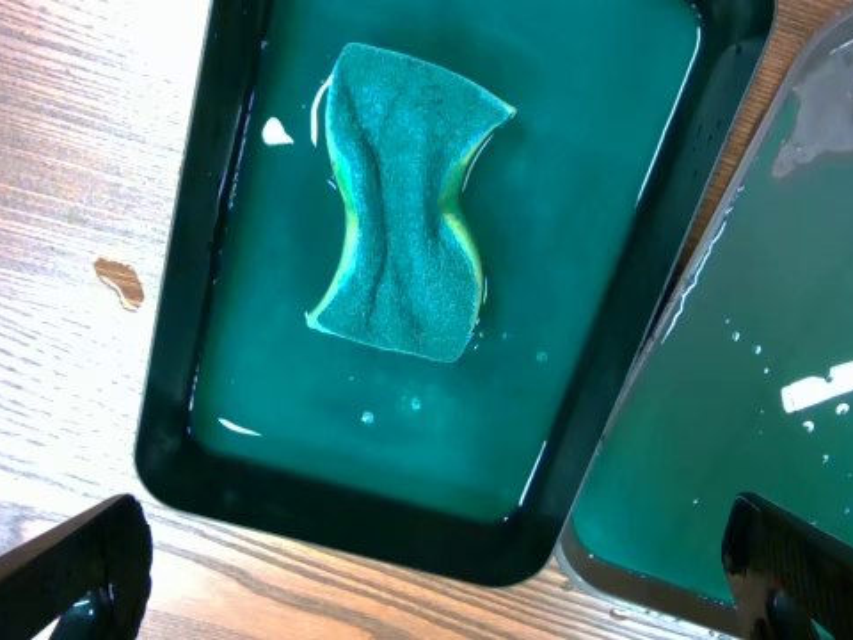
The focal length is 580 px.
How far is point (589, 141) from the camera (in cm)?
24.2
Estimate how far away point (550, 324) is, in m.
0.265
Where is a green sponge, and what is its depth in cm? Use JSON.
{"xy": [414, 118], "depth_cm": 21.1}
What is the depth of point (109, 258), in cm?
25.8
